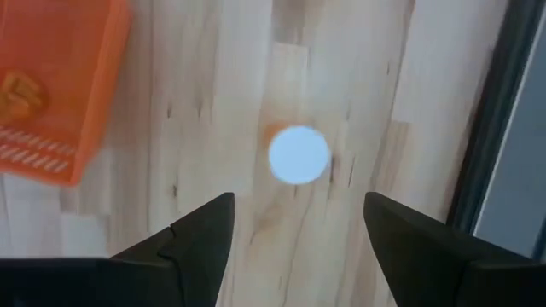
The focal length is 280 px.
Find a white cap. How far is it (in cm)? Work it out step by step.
Location: (299, 146)
Opposite edges: (269, 155), (329, 155)
Apparent size = 329 - 269 = 60 px
Real size ~ 4.5 cm
Depth = focal length * real size / apparent size = 280 * 4.5 / 60 = 21.0 cm
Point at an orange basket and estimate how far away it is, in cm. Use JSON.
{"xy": [63, 35], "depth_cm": 22.1}
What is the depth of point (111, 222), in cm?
26.3
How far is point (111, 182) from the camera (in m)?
0.254
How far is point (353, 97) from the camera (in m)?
0.266
